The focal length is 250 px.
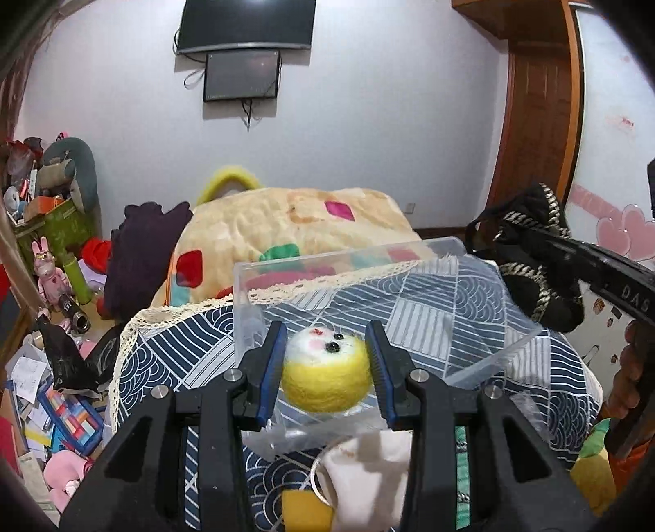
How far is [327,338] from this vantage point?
0.360 ft

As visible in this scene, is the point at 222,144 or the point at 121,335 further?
the point at 222,144

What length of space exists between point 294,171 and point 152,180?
2.881 feet

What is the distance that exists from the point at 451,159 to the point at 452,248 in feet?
6.105

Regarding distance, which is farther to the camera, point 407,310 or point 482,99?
point 482,99

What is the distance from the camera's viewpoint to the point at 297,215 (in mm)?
680

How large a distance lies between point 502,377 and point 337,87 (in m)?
1.543

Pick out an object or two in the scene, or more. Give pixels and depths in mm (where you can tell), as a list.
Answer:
- patterned blue cloth [471,295]: 294 mm
- white cloth pouch [369,475]: 89 mm
- clear plastic box [409,254]
- wooden door [536,123]
- black fabric [563,312]

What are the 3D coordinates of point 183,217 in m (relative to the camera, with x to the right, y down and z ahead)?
(-0.428, -0.141, 0.649)

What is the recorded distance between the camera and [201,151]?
118.2cm

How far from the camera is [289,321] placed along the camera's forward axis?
26.6 centimetres

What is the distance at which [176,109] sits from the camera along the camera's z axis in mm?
993

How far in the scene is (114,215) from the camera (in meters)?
1.140

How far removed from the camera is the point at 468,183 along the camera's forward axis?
1.911m

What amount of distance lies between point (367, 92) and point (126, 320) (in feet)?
5.319

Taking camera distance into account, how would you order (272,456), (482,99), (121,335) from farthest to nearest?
(482,99)
(121,335)
(272,456)

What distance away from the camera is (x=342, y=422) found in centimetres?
11.7

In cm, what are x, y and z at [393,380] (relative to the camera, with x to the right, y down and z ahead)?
(2.3, 4.0, 7.9)
